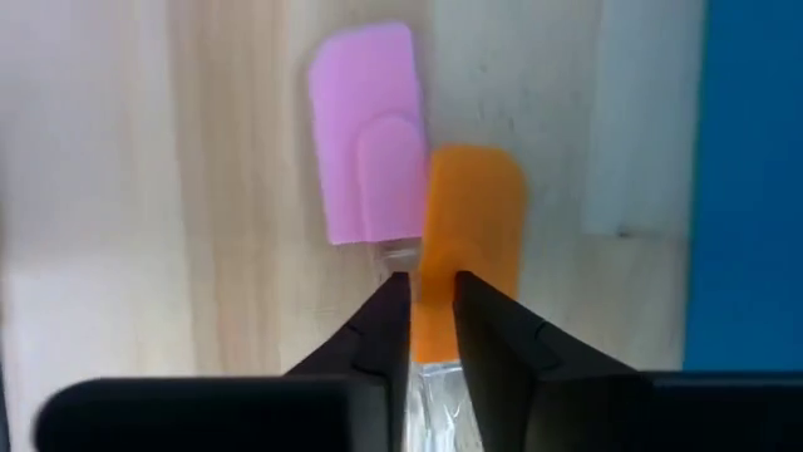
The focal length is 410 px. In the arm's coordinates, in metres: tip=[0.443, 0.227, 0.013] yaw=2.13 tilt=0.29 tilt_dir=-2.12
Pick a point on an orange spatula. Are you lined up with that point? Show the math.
Orange spatula: at (467, 239)
Where the gripper would land: (440, 293)
Offset right in the image ≈ 0.007 m
Offset up in the image ≈ 0.015 m
Image right, in the arm's axes = (cos(yaw), sin(yaw)) = (cos(2.13), sin(2.13)) = (-0.531, 0.848)
Image up, in the arm's axes = (-sin(yaw), cos(yaw)) = (-0.848, -0.531)
Move = offset right × image right + offset up × image up = 0.007 × (-0.531, 0.848) + 0.015 × (-0.848, -0.531) = (-0.016, -0.002) m
Target = tip + move = (0.443, 0.227) + (-0.016, -0.002) = (0.427, 0.225) m
Length of the move = √((-0.016)² + (-0.002)²) = 0.016 m
Lined up (within 0.02 m)? 0.016 < 0.02, so yes
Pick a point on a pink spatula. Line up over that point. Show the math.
Pink spatula: at (366, 131)
Where the gripper would land: (440, 293)
Offset right in the image ≈ -0.020 m
Offset up in the image ≈ 0.043 m
Image right, in the arm's axes = (cos(yaw), sin(yaw)) = (cos(2.13), sin(2.13)) = (-0.531, 0.848)
Image up, in the arm's axes = (-sin(yaw), cos(yaw)) = (-0.848, -0.531)
Move = offset right × image right + offset up × image up = -0.020 × (-0.531, 0.848) + 0.043 × (-0.848, -0.531) = (-0.026, -0.040) m
Target = tip + move = (0.443, 0.227) + (-0.026, -0.040) = (0.417, 0.187) m
Length of the move = √((-0.026)² + (-0.040)²) = 0.048 m
Lined up already (within 0.02 m)? 0.048 ≥ 0.02, so no
